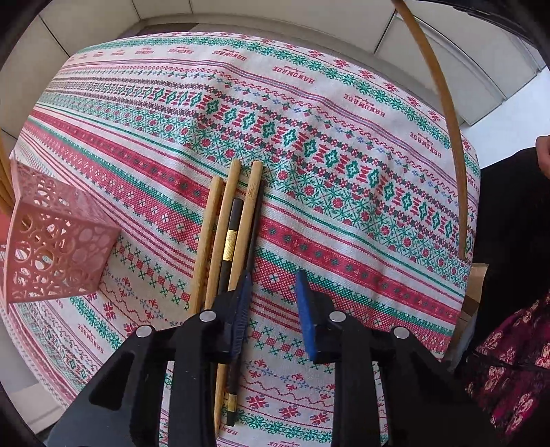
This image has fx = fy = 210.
Q1. Need to know the nearer one: the point at (331, 120) or the point at (403, 314).
[A] the point at (331, 120)
[B] the point at (403, 314)
A1. [B] the point at (403, 314)

Q2. Give me the depth of the point at (160, 180).
[A] 4.0 in
[B] 5.7 in
A2. [B] 5.7 in

Q3. What's the distance to the point at (290, 373) from the camera position?
[A] 24.0 in
[B] 52.4 in
[C] 11.0 in
[D] 5.0 in
A3. [D] 5.0 in

